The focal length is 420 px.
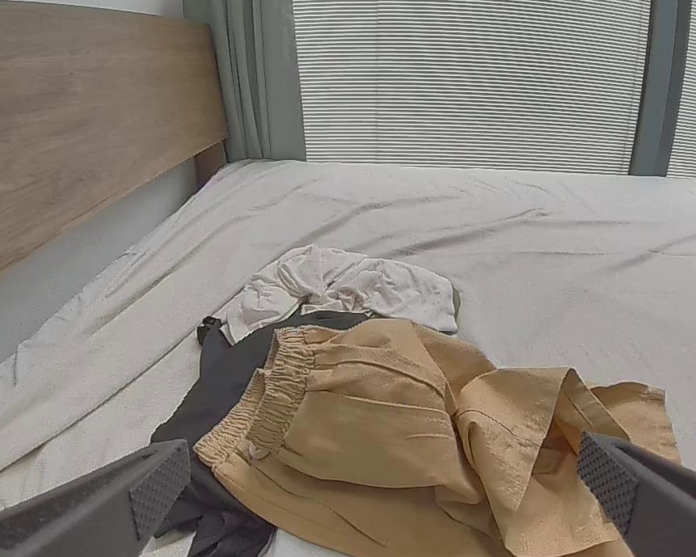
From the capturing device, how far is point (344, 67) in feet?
4.386

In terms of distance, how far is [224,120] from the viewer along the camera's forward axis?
132.7 cm

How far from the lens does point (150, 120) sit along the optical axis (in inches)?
35.44

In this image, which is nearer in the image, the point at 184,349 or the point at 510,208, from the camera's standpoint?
the point at 184,349

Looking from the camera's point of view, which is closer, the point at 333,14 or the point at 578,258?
the point at 578,258

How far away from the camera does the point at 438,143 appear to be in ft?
4.695

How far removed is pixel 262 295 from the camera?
0.570 metres

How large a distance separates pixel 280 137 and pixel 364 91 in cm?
33.5

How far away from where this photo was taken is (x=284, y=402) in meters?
0.317

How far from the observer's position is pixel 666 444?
1.220ft

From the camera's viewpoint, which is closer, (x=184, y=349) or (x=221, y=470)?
(x=221, y=470)

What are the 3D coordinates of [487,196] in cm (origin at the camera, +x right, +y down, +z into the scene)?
(37.3, -21.9, 107.1)

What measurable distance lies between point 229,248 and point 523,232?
0.611 meters

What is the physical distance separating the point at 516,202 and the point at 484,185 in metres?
0.162

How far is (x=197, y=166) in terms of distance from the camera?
4.315ft

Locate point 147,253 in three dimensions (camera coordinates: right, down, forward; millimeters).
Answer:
(-391, -44, 778)

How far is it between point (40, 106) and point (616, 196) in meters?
1.396

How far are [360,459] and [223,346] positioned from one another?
272 millimetres

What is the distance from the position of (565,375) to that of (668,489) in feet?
1.060

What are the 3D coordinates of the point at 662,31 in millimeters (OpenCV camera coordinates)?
(1141, -880, 1115)

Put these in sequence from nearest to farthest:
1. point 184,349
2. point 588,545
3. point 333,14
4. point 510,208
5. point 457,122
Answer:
point 588,545, point 184,349, point 510,208, point 333,14, point 457,122

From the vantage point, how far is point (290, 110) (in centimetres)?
132.1

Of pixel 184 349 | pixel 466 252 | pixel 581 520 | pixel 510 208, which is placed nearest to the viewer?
pixel 581 520
